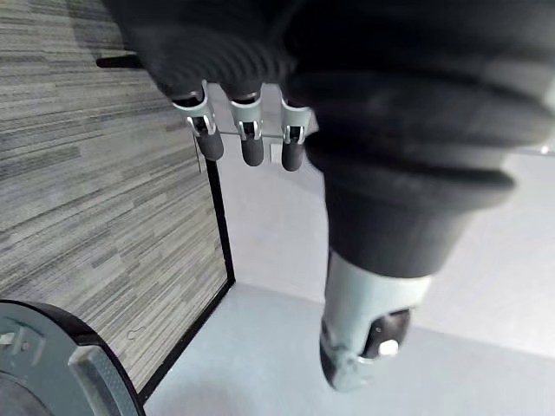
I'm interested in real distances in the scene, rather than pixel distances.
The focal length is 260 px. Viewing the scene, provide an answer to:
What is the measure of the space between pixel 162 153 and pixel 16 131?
1.343 feet

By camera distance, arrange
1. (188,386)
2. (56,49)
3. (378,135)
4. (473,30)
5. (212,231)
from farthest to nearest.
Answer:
(212,231), (188,386), (56,49), (378,135), (473,30)

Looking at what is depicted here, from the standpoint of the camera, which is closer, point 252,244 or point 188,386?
point 188,386

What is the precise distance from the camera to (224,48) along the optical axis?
0.06 metres

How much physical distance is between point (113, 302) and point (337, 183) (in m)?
0.95

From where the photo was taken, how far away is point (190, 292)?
1.18 m

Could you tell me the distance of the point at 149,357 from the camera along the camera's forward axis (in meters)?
1.00

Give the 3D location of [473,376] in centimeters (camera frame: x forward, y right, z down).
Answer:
(102.4, 73.8, 63.0)

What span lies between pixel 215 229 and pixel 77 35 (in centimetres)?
86.2

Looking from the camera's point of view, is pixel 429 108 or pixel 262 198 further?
pixel 262 198

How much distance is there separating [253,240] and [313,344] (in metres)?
0.55

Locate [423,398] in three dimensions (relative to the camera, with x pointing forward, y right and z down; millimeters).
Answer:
(962, 511, 670)

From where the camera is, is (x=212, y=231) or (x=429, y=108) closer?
(x=429, y=108)

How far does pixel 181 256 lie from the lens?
3.596 feet

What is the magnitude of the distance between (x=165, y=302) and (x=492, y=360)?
135.4 centimetres

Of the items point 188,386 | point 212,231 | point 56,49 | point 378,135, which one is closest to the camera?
point 378,135

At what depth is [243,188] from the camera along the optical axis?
120.0 centimetres

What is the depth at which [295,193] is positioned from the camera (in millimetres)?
1122

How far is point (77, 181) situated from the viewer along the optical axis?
2.227 feet

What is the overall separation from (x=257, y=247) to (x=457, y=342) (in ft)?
3.26

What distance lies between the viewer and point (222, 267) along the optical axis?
1417 millimetres

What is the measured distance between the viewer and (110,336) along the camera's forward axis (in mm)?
833

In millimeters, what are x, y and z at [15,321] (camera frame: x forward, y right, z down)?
(261, -270, 106)
